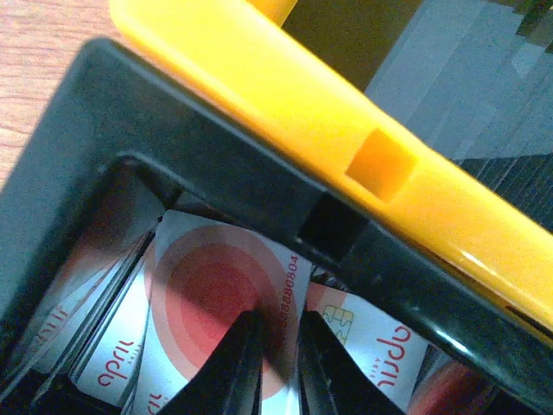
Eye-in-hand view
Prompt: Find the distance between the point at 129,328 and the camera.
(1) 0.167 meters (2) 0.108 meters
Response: 2

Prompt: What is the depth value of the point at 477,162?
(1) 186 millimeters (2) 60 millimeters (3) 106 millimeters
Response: 3

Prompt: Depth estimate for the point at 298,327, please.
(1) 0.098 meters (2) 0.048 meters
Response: 1

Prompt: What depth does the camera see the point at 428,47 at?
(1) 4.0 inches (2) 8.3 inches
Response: 1

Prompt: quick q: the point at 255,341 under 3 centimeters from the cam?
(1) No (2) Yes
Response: 1

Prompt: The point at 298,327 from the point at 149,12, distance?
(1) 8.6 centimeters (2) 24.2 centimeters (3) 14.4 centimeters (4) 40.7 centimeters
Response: 1

